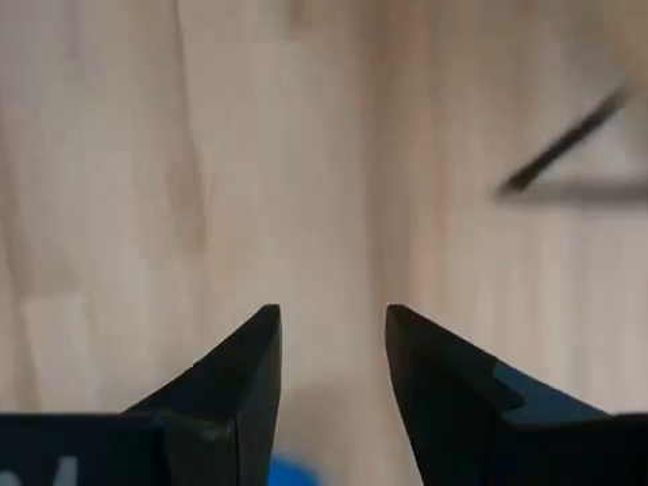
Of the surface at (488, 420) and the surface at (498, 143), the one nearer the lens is the surface at (488, 420).
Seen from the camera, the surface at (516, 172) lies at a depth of 30.8 cm.
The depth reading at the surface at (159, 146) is 28.5 cm.
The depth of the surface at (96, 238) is 28.8 cm.
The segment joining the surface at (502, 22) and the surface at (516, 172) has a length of 9.9 cm.
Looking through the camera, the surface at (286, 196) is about 29.6 cm away.
